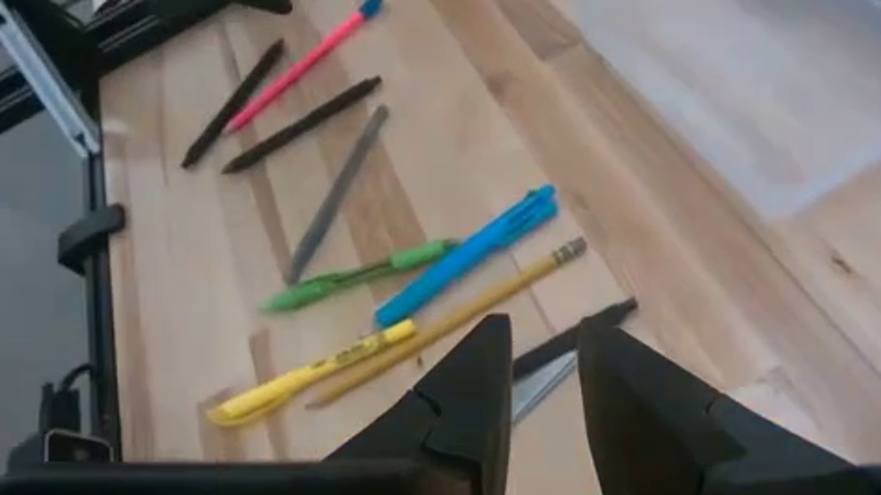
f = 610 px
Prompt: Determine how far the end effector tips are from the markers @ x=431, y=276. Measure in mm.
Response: About 262 mm

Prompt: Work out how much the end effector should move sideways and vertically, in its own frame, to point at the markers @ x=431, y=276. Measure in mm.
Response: 44 mm left, then 97 mm down

